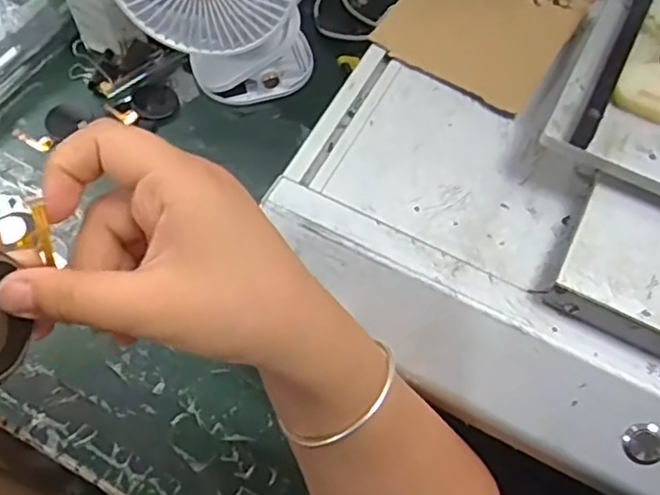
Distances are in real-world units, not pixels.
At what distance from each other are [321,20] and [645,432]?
0.477 m

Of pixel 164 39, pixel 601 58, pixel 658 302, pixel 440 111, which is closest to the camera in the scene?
pixel 658 302

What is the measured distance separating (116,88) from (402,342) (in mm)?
378

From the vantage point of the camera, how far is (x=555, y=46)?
1.386 ft

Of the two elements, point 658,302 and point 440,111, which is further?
point 440,111

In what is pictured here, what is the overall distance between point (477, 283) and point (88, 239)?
0.676ft

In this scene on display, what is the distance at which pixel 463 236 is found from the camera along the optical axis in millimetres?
376

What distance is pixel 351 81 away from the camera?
1.410 feet

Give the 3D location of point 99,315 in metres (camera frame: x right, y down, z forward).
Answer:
(-0.081, 0.024, 0.232)

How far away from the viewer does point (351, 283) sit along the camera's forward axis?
0.373 m

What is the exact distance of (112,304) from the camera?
0.761ft

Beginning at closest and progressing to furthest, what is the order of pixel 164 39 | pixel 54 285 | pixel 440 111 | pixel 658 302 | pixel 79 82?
pixel 54 285, pixel 658 302, pixel 440 111, pixel 164 39, pixel 79 82

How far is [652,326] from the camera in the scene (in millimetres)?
328

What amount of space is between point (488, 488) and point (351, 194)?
0.605 feet

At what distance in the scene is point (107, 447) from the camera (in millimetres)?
459

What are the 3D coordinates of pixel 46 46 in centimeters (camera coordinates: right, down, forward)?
(-26.2, -18.7, 60.7)

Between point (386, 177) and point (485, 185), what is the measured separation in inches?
2.33

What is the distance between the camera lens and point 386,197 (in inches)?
15.22

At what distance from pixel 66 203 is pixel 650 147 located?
0.294 metres

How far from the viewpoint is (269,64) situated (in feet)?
1.885

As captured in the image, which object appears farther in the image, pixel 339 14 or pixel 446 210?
pixel 339 14

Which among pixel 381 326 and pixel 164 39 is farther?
pixel 164 39

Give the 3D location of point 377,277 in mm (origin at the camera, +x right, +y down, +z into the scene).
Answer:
(27, 17, 369)
